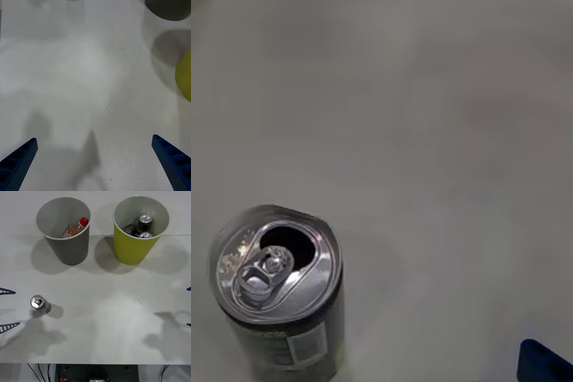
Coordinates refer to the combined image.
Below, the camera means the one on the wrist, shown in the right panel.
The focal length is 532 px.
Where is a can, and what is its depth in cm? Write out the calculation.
Location: (282, 296)
Opposite edges: (217, 301), (343, 298)
Size in the image = √((343 − 217)² + (301 − 298)²) = 126 px
Physical size ≈ 5.0 cm
Distance = focal length × physical size ÷ size in the image = 532 × 5.0 ÷ 126 = 21.1 cm
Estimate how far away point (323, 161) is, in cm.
36.6
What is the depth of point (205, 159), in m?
0.37
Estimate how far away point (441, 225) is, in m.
0.33
